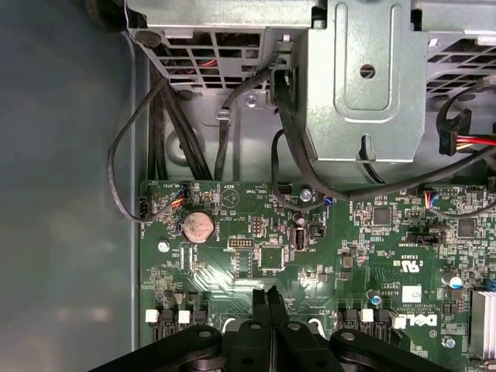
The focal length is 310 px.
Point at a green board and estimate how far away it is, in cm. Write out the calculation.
Location: (383, 244)
Edge pixels: (140, 257), (482, 284)
Size in the image = √((482 - 140)² + (284 - 257)²) = 343 px
Actual size ≈ 23.3 cm
Distance from the camera = focal length × actual size / size in the image = 310 × 23.3 / 343 = 21.1 cm
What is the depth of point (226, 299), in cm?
20.7
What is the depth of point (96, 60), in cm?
14.4
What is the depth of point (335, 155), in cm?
12.3
